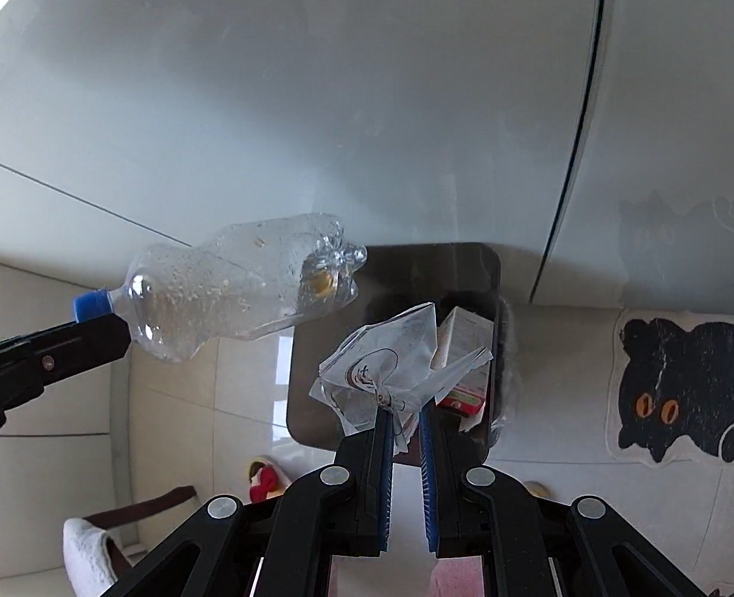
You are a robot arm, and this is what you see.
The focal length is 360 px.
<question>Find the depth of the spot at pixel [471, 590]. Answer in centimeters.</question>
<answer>Roughly 38.2 centimeters.</answer>
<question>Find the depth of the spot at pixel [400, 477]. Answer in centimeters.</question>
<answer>Roughly 64.6 centimeters.</answer>
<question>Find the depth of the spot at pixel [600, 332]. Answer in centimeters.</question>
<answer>Roughly 55.7 centimeters.</answer>
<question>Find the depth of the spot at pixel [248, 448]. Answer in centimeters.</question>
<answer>Roughly 80.1 centimeters.</answer>
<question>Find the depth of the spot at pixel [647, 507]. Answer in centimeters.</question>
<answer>Roughly 44.7 centimeters.</answer>
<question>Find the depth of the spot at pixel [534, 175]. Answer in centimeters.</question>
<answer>Roughly 18.1 centimeters.</answer>
